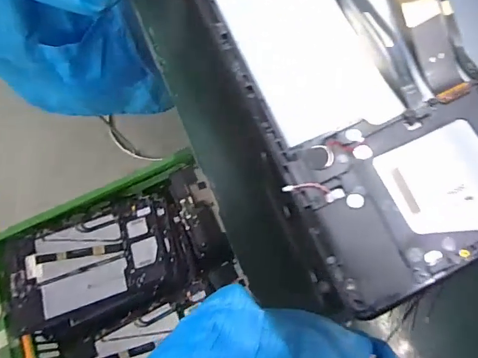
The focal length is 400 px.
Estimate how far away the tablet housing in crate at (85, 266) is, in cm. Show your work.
Opposite edges: (7, 305), (182, 234)
Actual span ≈ 32.1 cm
Span in the image = √((182 - 7)² + (305 - 234)²) = 189 px
Distance = focal length × actual span / span in the image = 400 × 32.1 / 189 = 67.9 cm
